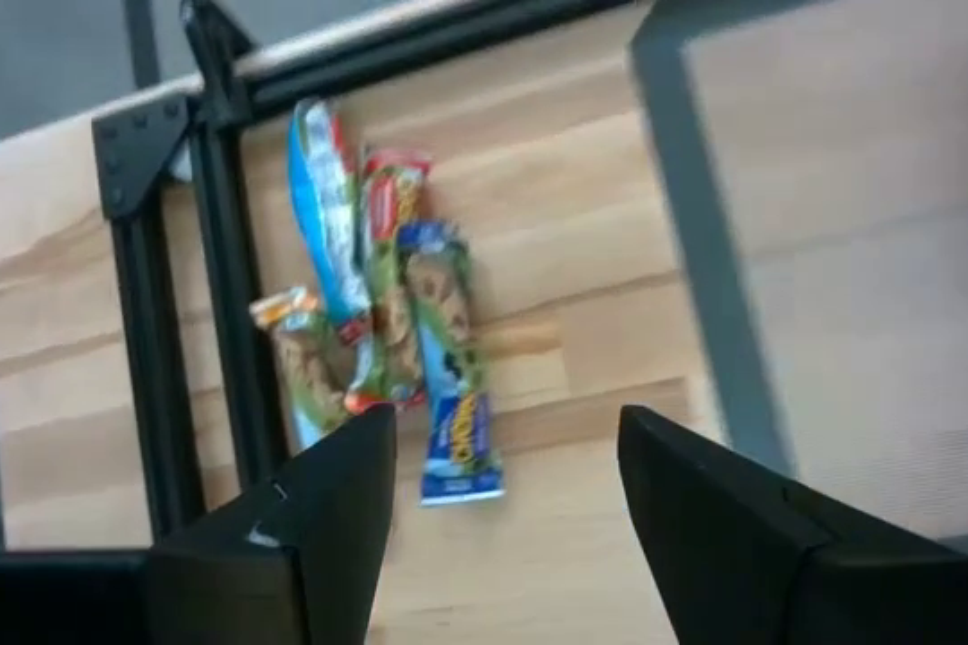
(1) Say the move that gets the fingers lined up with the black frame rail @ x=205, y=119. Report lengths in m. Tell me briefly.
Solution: Approximately 0.145 metres to the left and 0.055 metres up.
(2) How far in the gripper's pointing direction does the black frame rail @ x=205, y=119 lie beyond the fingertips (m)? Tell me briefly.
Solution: About 0.232 metres, forward only.
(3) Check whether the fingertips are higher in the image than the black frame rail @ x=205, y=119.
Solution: No.
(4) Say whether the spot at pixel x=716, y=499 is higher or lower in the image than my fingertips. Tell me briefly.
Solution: In the image, the spot at pixel x=716, y=499 appears lower than the fingertips.
